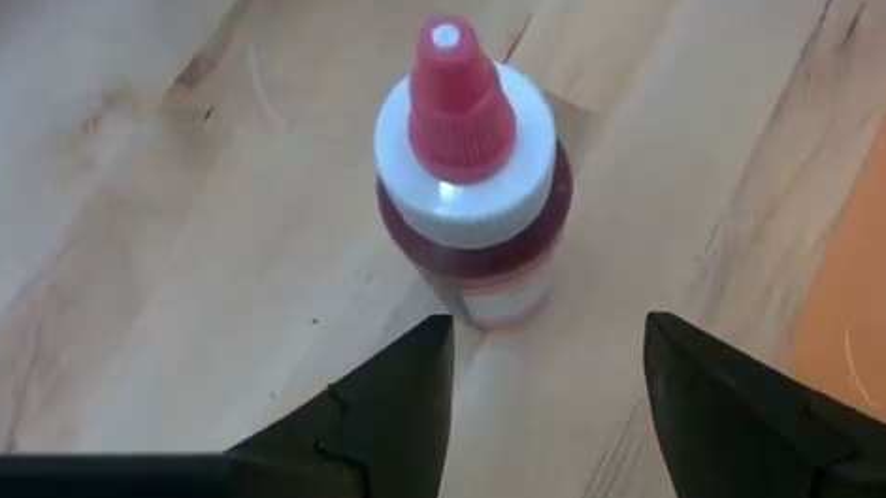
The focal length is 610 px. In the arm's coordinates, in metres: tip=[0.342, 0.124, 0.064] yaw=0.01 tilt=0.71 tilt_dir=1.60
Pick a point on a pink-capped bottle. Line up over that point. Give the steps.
Pink-capped bottle: at (466, 176)
Going straight down, the gripper lands at: (541, 388)
Offset right in the image ≈ -0.014 m
Offset up in the image ≈ 0.018 m
Image right, in the arm's axes = (cos(yaw), sin(yaw)) = (cos(0.01), sin(0.01)) = (1.000, 0.010)
Image up, in the arm's axes = (-sin(yaw), cos(yaw)) = (-0.010, 1.000)
Move = offset right × image right + offset up × image up = -0.014 × (1.000, 0.010) + 0.018 × (-0.010, 1.000) = (-0.014, 0.018) m
Target = tip + move = (0.342, 0.124) + (-0.014, 0.018) = (0.328, 0.142) m
Distance to move = √((-0.014)² + 0.018²) = 0.023 m
Lined up already (within 0.02 m)? 0.023 ≥ 0.02, so no
